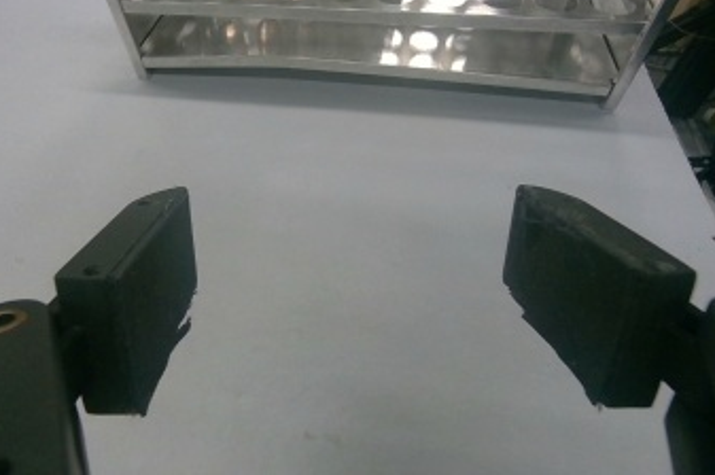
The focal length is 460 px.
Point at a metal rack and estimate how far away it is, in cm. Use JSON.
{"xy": [544, 28], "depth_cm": 19.3}
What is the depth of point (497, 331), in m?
0.153
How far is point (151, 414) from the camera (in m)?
0.140
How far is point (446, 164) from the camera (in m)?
0.202
